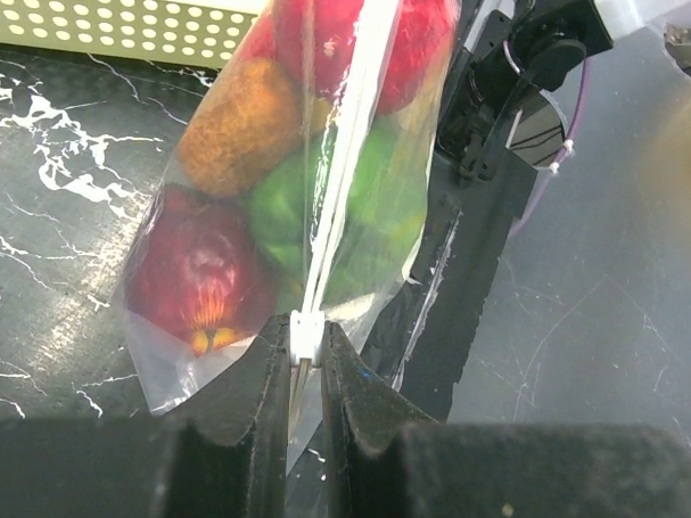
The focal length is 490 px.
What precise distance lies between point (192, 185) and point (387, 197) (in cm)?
8.7

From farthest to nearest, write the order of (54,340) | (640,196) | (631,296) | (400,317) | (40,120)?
(640,196), (631,296), (400,317), (40,120), (54,340)

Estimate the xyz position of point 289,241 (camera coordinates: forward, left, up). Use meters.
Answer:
(0.189, 0.022, 0.006)

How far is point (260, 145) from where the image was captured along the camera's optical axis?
197 mm

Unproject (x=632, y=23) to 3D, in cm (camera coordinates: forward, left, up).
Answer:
(38.4, -21.4, 17.6)

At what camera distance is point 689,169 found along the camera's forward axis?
622 mm

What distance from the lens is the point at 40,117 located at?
345mm

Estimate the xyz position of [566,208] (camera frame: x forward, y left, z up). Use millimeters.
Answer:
(526, -228, 52)

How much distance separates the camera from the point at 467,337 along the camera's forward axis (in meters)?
0.440

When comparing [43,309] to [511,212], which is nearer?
[43,309]

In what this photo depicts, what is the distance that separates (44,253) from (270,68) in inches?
9.14

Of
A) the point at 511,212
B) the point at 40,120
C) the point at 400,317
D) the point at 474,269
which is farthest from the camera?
the point at 511,212

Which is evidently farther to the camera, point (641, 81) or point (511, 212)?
point (641, 81)

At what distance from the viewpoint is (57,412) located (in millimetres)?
305

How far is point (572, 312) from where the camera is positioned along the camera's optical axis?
0.495 m

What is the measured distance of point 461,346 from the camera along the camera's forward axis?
0.436 metres

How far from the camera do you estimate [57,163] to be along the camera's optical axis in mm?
342

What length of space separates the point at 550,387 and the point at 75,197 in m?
0.433

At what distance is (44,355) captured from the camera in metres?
0.310

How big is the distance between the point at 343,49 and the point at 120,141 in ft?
0.825

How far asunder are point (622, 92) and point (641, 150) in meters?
0.075

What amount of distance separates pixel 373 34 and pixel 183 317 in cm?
14.1

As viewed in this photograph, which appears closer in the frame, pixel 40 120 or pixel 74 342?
pixel 74 342
